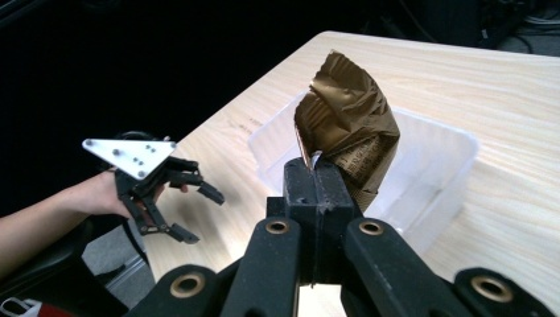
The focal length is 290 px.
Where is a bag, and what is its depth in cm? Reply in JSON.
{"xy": [348, 126], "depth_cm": 9.9}
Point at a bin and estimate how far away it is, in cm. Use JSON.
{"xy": [436, 165], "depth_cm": 30.5}
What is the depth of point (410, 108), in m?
0.413
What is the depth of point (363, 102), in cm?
9.8
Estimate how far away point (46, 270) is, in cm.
43.0
